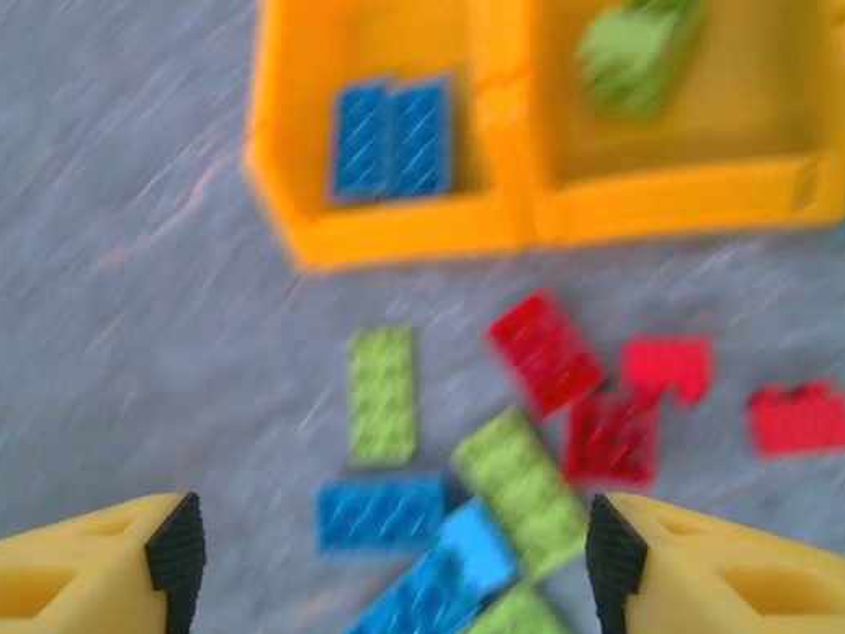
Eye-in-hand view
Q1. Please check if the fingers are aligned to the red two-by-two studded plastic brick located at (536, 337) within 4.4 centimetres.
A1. no

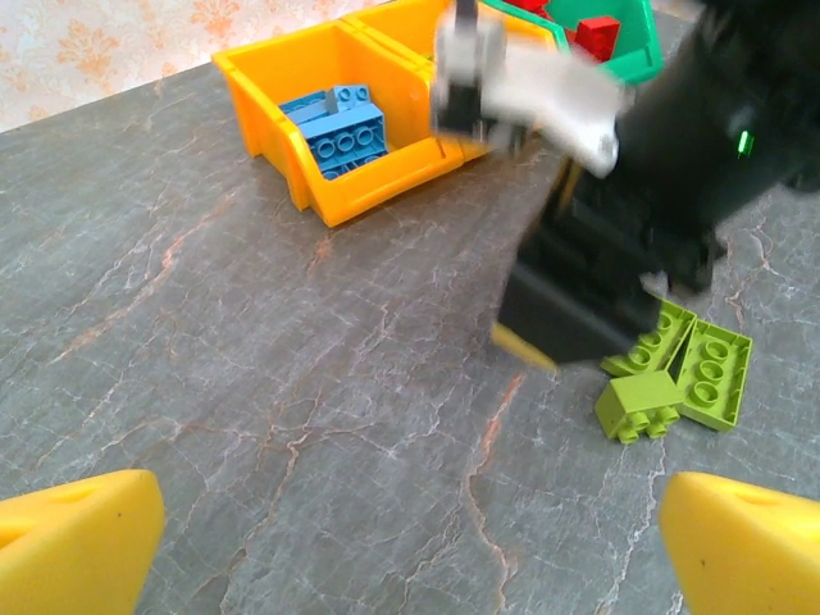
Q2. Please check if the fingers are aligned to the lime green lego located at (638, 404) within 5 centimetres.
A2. no

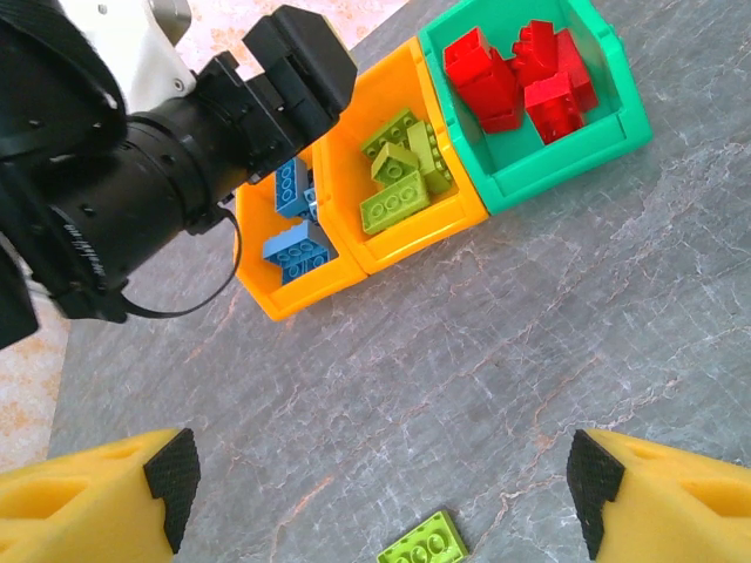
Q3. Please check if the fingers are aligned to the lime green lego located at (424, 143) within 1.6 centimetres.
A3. no

